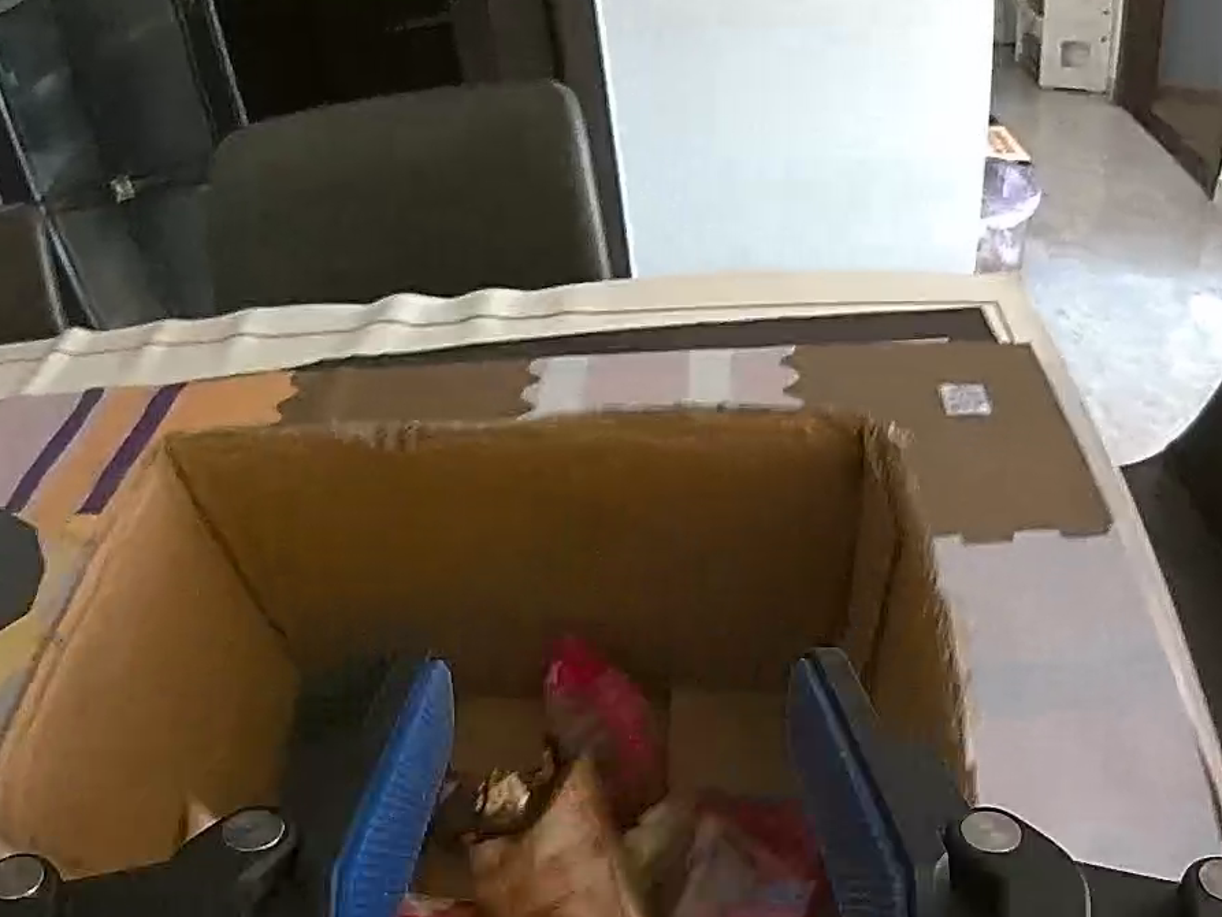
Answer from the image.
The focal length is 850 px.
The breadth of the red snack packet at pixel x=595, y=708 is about 3.4 centimetres.
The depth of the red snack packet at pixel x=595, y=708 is 27.8 centimetres.
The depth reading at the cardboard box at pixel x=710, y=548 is 26.0 centimetres.
